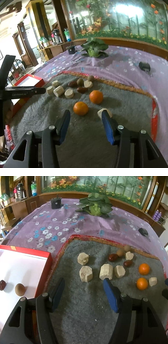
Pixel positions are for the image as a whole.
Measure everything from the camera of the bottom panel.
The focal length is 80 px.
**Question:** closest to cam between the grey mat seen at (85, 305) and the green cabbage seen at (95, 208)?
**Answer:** The grey mat.

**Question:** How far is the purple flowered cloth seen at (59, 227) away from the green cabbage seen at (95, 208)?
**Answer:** 18.7cm.

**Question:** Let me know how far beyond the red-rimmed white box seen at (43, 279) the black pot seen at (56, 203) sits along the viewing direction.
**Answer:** 20.4cm.

